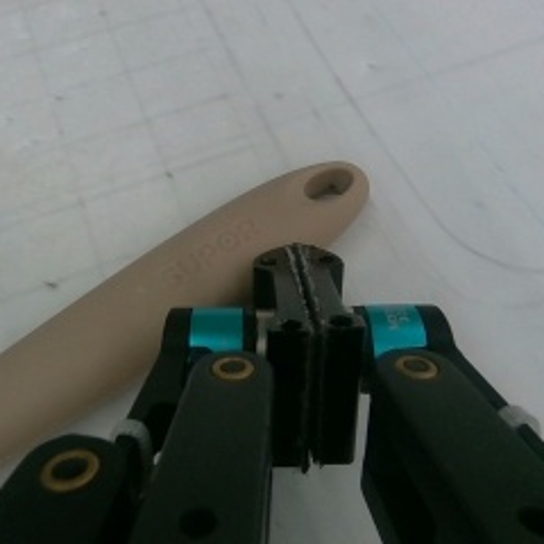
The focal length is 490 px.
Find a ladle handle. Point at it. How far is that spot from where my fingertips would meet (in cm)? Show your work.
Where the fingertips would meet: at (280, 300), depth ~ 11.2 cm
Ladle handle: at (100, 329), depth ~ 8.3 cm
Ahead = object depth - fingertip depth = 8.3 - 11.2 = -2.9 cm
Right of the fingertips ~ -3.3 cm
Down from the fingertips ~ 0.3 cm
Total distance = sqrt(ahead**2 + right**2 + down**2) = sqrt((-2.9)**2 + (-3.3)**2 + 0.3**2) = 4.4 cm
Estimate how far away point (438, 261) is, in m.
0.118
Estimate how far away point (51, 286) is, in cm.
11.6
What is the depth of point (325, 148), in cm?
13.3
